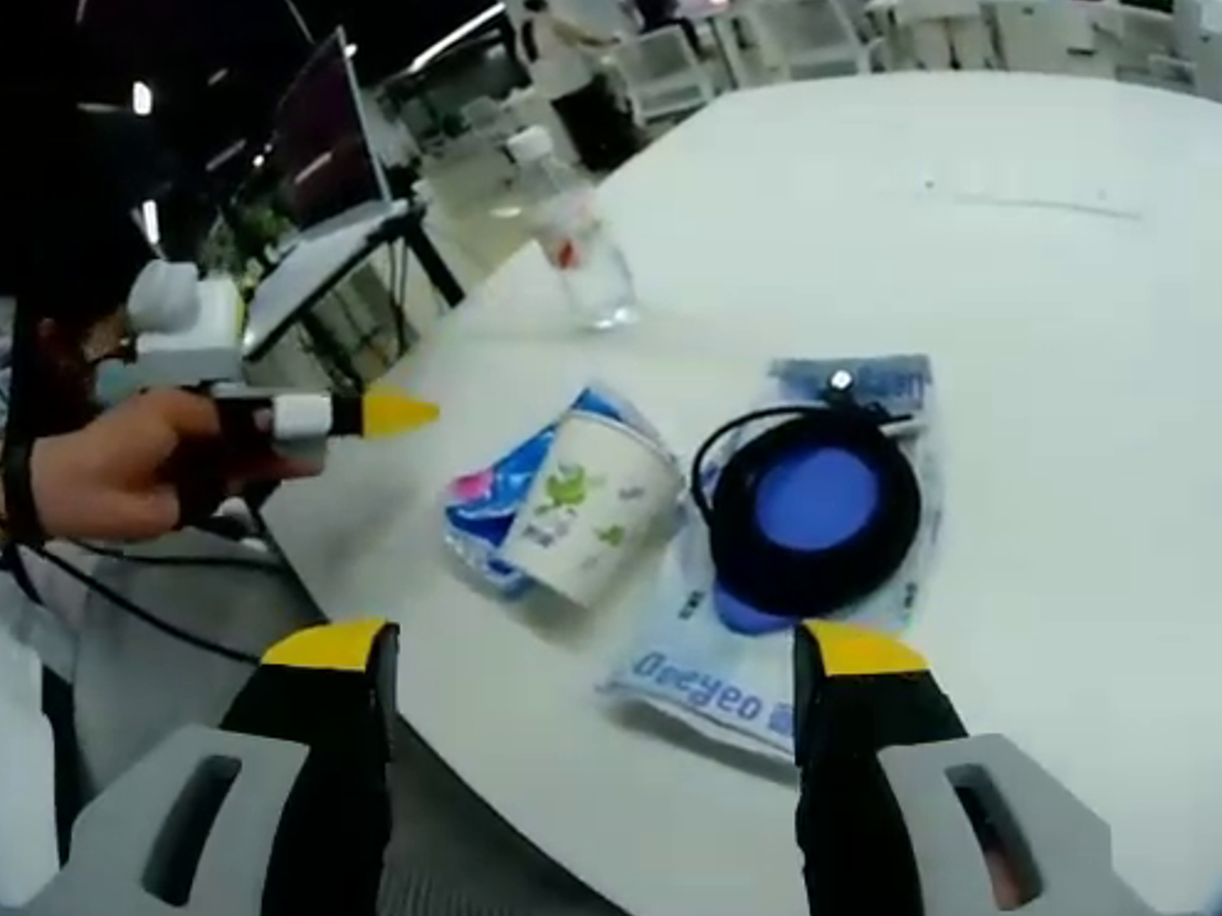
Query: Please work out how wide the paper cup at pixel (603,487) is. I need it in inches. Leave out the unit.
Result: 2.3
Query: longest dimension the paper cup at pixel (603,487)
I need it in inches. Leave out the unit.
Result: 3.3
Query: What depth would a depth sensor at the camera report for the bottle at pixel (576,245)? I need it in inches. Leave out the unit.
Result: 15.8
